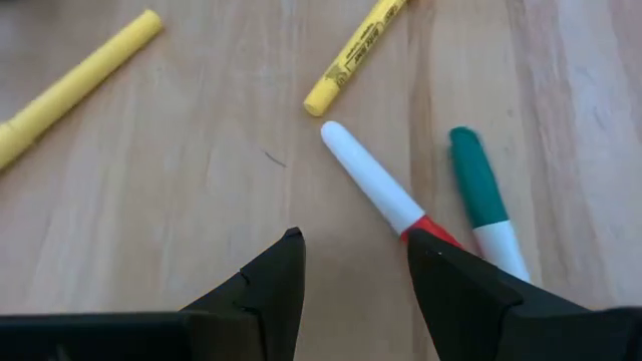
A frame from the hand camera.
Operator: If this photo were flipped vertically, which side would the teal cap at [473, 171] be on, left or right?
Robot: right
Operator: Which half of the picture would contain the teal cap at [473, 171], right or left, after a flip that keeps the left and right edges where they are?
Robot: right
